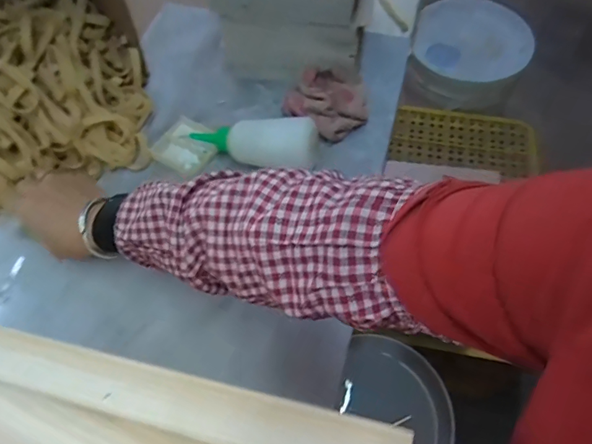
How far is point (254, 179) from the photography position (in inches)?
13.06

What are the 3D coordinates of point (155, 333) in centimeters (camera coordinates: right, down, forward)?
(-14.0, 11.1, 45.5)

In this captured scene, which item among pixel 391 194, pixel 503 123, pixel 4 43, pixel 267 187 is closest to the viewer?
pixel 391 194

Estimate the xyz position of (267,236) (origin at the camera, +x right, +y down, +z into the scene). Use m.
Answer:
(-0.018, 0.009, 0.295)

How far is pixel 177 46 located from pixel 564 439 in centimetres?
66.8

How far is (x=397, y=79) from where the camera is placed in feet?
2.051

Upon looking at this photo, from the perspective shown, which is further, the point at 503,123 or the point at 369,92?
the point at 503,123

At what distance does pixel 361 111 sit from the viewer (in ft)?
1.928

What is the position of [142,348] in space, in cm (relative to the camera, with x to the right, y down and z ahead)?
(-15.0, 12.4, 44.5)

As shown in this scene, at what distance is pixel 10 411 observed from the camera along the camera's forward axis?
0.227 meters

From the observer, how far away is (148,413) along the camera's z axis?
0.682ft

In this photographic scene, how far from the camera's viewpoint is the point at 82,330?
44.7cm

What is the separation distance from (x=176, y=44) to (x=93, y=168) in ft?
0.830

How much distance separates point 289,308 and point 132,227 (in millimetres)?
167

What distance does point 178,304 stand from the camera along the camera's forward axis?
0.470m

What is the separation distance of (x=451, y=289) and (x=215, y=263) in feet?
0.576

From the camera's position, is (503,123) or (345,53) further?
(503,123)

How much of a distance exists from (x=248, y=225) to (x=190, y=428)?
0.138 m

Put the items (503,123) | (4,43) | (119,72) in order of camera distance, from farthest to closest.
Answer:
(503,123)
(119,72)
(4,43)

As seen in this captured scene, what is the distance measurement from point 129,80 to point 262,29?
0.632ft

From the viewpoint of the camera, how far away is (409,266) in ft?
0.773

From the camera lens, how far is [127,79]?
24.02 inches

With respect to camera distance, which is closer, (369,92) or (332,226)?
(332,226)
